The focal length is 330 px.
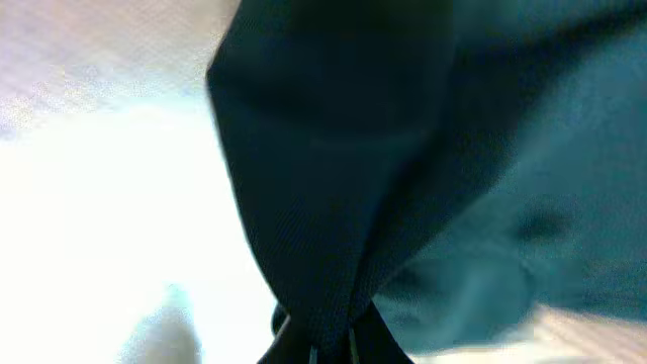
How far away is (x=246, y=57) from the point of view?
16.1 cm

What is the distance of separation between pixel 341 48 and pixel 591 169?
0.20m

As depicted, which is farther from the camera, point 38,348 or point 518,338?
point 518,338

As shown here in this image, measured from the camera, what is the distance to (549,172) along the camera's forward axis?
0.22 metres

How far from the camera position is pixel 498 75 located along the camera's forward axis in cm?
19.2

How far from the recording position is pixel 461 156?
19.8 cm

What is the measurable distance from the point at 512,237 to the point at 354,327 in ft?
0.67

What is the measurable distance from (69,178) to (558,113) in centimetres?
27.7

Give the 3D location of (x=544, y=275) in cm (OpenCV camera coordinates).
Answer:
(16.6, 7.1, 24.8)

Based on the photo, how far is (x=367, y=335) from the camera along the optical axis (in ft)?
0.22

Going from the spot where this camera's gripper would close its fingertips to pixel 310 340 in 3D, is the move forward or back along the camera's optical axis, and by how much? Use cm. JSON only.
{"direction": "back", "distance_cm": 2.3}

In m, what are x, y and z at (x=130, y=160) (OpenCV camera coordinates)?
(-0.096, -0.011, 0.161)

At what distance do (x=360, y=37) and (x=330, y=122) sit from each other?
0.149ft

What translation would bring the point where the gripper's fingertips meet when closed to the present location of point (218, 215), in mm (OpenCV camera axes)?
(-57, -16, 83)

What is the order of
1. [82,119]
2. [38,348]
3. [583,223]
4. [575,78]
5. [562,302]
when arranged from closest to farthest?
[82,119], [38,348], [575,78], [583,223], [562,302]

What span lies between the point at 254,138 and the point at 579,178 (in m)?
0.22

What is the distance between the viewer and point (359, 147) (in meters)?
0.18

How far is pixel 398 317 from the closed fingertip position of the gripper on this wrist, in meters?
0.15

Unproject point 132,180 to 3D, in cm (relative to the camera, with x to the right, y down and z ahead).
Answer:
(-9.7, -0.1, 16.4)

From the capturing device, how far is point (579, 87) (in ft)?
0.66

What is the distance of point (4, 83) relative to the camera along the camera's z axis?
0.464 feet

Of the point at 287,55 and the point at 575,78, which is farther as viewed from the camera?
the point at 575,78

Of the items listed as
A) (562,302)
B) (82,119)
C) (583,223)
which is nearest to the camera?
(82,119)

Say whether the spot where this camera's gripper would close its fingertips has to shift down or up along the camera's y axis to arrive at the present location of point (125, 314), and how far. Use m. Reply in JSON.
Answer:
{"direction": "down", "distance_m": 0.040}

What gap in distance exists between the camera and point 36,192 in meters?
0.15

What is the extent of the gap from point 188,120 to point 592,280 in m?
0.31
